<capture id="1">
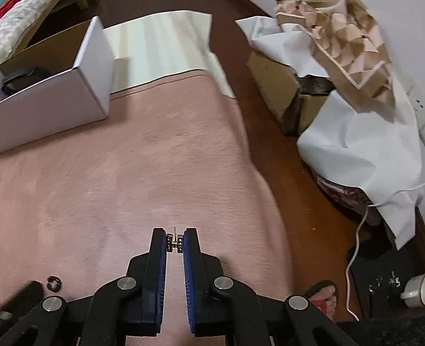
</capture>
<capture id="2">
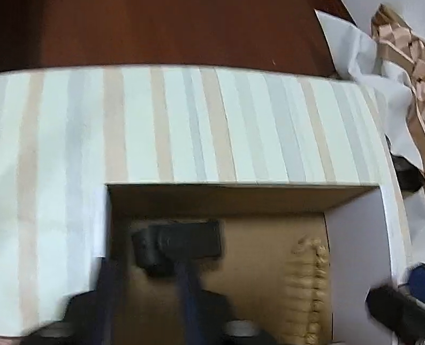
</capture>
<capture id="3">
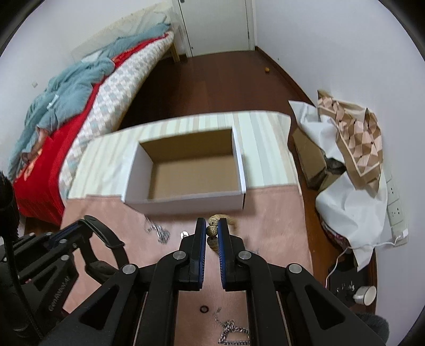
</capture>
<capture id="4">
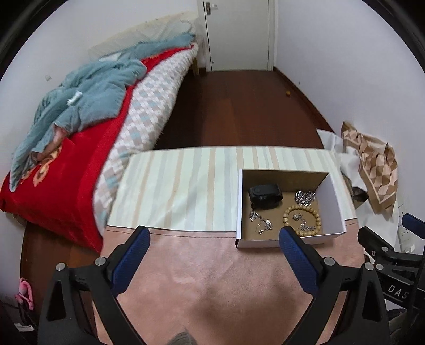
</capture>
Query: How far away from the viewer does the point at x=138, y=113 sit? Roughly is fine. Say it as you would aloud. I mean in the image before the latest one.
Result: One hundred twenty-two centimetres.
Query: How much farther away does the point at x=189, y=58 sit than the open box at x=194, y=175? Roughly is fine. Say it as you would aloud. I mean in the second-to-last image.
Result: One hundred forty-six centimetres.
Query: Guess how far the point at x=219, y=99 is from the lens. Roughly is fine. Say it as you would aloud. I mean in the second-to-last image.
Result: One hundred fifteen centimetres.
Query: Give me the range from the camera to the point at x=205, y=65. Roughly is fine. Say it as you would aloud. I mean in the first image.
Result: Twenty-seven centimetres.
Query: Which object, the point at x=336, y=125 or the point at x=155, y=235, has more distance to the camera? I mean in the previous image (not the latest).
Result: The point at x=336, y=125.
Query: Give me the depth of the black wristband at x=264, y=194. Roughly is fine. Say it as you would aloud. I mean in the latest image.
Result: Twenty-seven centimetres.
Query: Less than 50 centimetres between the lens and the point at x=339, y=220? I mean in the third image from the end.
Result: Yes.
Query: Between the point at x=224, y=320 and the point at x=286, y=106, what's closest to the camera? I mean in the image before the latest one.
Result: The point at x=224, y=320.
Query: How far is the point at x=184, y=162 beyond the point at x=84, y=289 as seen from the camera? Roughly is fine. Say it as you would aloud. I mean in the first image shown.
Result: Five centimetres.
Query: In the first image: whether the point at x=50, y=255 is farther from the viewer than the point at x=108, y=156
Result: No.
